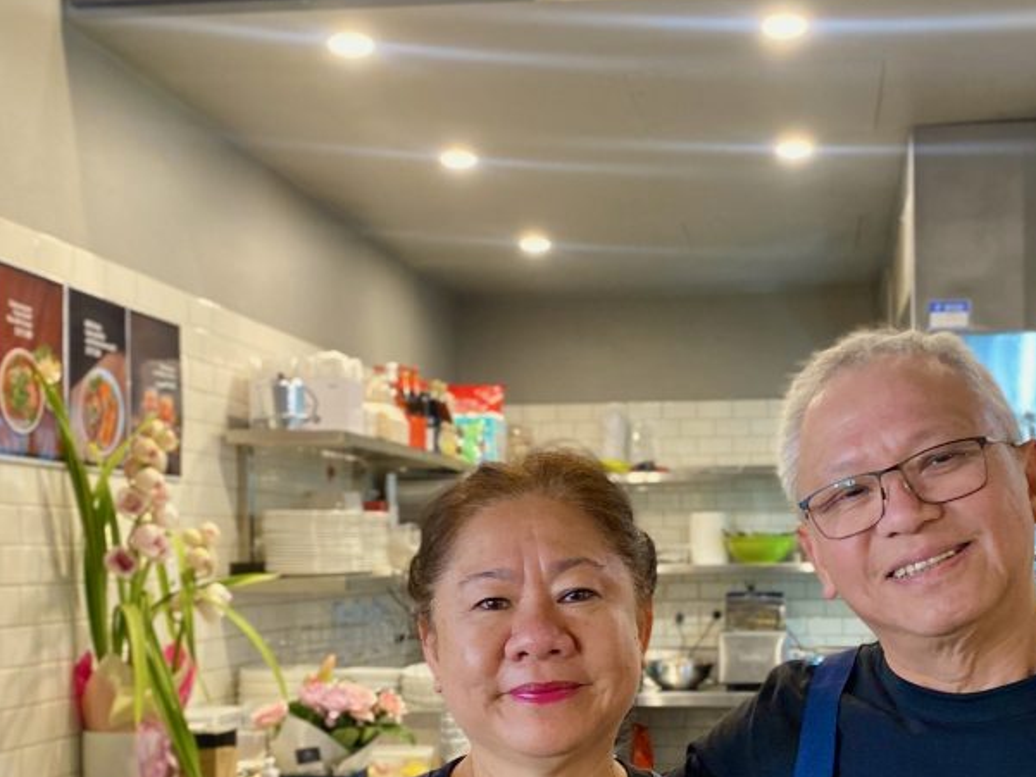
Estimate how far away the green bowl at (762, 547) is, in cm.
605.9
